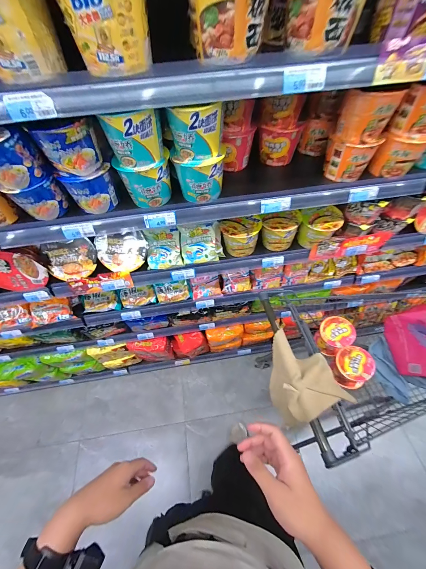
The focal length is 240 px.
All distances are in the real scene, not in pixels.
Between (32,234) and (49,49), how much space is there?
0.466 metres

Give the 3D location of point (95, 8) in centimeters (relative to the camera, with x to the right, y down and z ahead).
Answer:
(-17.1, -40.3, 35.6)

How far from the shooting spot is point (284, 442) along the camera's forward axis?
349mm

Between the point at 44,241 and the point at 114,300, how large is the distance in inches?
13.56

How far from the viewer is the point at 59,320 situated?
38.58 inches

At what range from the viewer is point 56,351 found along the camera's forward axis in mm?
1205

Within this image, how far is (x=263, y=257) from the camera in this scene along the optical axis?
0.894 metres

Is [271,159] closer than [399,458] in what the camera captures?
Yes

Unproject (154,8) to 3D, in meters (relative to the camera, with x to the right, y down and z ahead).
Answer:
(-0.193, -0.917, 0.809)

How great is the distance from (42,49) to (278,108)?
50.3 cm

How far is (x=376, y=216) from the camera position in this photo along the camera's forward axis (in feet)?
2.567

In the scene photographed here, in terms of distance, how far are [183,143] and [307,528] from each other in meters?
0.684

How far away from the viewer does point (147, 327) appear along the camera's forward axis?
1.181 metres

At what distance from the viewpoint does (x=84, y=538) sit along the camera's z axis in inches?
42.84

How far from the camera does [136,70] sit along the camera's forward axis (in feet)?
1.391

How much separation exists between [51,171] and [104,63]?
0.279 metres

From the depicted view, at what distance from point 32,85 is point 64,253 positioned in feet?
1.586

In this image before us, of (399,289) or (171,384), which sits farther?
(171,384)

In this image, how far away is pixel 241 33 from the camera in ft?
1.294

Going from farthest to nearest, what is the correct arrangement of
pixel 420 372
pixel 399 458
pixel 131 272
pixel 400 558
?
1. pixel 399 458
2. pixel 400 558
3. pixel 420 372
4. pixel 131 272

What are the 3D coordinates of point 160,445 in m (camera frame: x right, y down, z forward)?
(-0.300, 0.910, 1.353)

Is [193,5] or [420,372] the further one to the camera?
[420,372]

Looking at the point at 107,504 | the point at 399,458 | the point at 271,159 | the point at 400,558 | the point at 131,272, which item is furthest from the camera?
the point at 399,458
